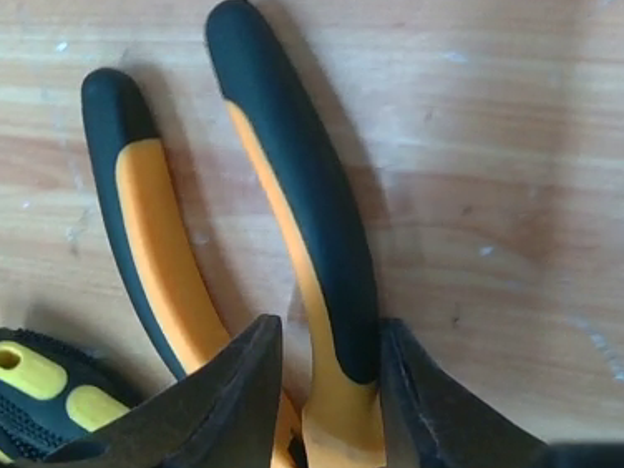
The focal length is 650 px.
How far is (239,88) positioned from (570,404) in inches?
3.90

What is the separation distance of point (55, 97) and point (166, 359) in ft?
0.232

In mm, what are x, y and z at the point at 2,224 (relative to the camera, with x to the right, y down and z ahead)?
(-85, -2, 183)

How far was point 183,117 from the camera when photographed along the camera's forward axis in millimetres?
153

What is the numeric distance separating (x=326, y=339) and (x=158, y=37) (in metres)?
0.078

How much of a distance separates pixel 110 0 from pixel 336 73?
0.056 metres

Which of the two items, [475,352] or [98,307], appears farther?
[98,307]

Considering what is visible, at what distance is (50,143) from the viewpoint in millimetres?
169

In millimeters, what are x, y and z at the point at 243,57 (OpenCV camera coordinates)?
(-14, -36, 132)

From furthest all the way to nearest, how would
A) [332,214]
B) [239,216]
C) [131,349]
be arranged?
[131,349]
[239,216]
[332,214]

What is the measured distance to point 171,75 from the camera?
0.496 ft

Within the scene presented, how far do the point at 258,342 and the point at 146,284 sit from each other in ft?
0.120

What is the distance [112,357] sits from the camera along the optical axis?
0.602ft

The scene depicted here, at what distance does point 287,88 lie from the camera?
0.436ft

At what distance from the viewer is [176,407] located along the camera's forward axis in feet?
0.304

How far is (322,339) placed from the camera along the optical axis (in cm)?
13.9

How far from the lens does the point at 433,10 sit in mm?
127

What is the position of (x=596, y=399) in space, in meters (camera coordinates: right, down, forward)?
(0.063, 0.036, 0.137)

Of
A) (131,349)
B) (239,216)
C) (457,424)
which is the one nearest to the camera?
(457,424)

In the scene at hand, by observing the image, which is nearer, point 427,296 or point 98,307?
point 427,296

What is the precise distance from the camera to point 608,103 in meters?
0.120

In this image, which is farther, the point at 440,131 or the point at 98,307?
the point at 98,307

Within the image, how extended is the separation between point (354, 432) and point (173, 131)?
0.266 feet
